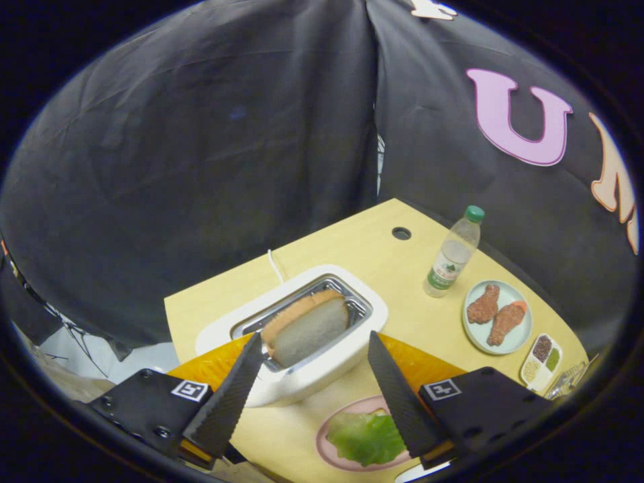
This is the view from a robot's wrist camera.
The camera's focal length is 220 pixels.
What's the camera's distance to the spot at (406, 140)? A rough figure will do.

581 mm

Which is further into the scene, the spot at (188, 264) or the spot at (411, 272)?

the spot at (188, 264)

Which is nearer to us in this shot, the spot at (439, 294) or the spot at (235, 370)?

the spot at (235, 370)

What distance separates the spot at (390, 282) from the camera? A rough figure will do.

443 mm

